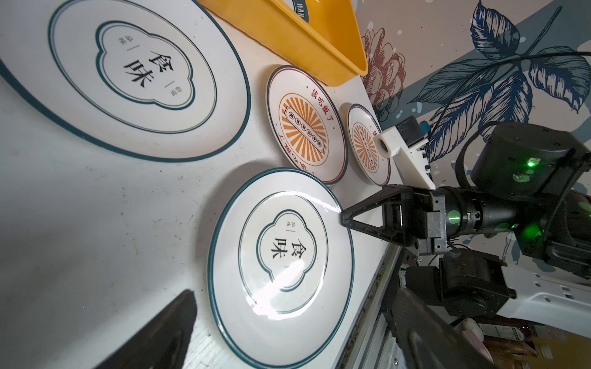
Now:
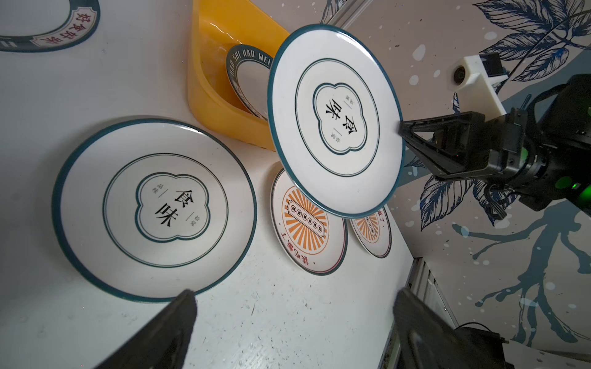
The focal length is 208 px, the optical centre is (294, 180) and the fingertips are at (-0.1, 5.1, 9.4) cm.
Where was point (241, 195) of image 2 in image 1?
[232, 80]
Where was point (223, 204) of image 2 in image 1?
[211, 84]
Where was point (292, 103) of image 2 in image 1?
out of view
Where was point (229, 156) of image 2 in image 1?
[217, 32]
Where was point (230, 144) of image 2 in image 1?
[220, 21]
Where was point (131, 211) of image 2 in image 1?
[91, 53]
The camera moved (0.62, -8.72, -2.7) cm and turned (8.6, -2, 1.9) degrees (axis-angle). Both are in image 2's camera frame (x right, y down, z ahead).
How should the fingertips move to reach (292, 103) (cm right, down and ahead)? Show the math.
Match in image 1: out of view, so can't triangulate
Depth ≈ 18.0 cm
Right of the camera ≈ -0.2 cm
Down from the camera ≈ -6.2 cm
Offset = (right, down, depth) - fingertips = (-0.2, -6.2, 18.0) - (-0.1, 5.1, 9.4) = (-0.1, -11.3, 8.6) cm
Would the fingertips close on that exact spot? no
